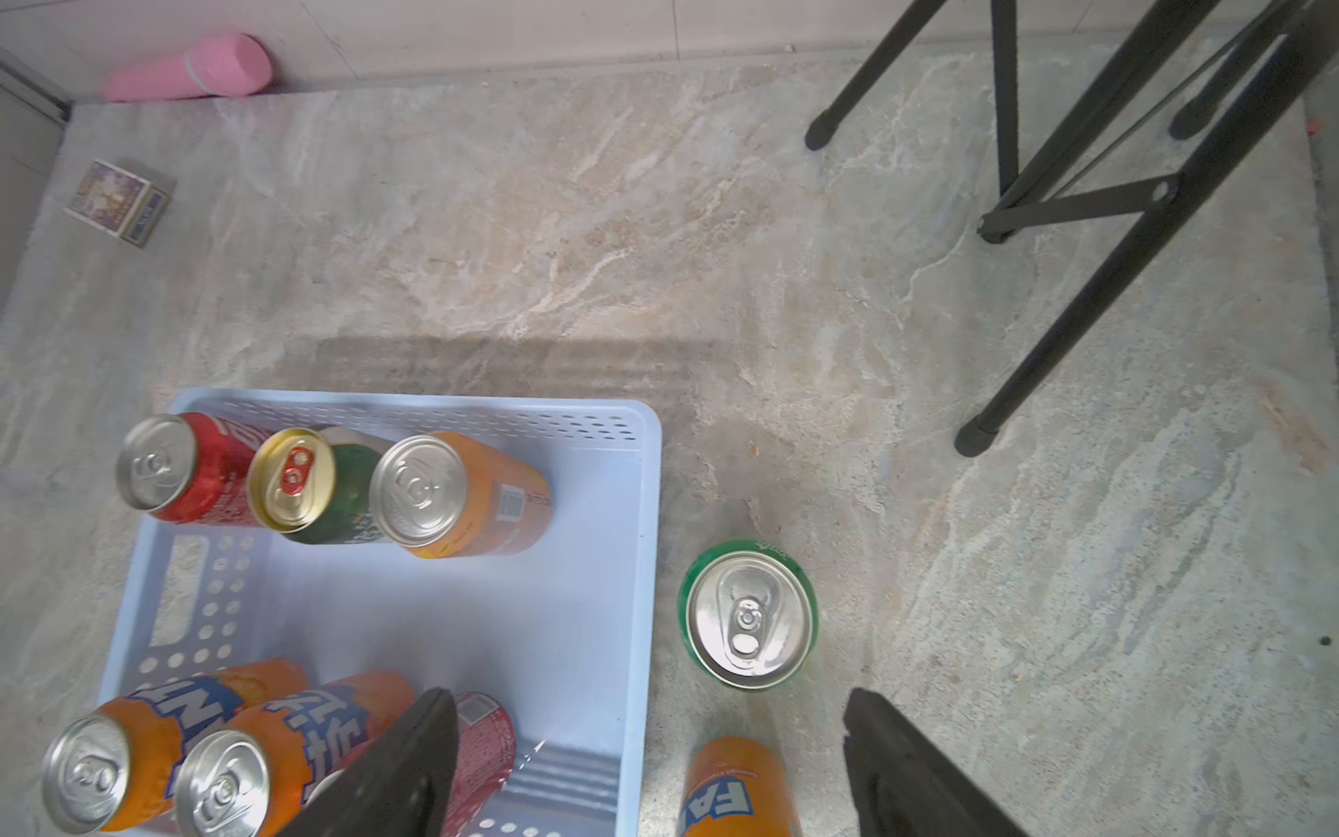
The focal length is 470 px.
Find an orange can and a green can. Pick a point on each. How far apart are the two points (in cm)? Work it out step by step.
Orange can: at (736, 794), depth ~ 23.4 cm
Green can: at (746, 594), depth ~ 21.1 cm
Difference across the image ~ 10.0 cm
Depth difference = 23.4 - 21.1 = 2.3 cm
Distance = sqrt(difference across the image**2 + depth difference**2) = sqrt(10.0**2 + 2.3**2) = 10.3 cm
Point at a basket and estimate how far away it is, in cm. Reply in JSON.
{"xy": [532, 626], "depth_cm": 33.5}
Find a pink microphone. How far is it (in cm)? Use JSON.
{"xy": [225, 65], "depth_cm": 44.3}
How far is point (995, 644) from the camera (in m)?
0.288
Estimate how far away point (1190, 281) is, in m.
0.305
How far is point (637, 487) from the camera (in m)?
0.339
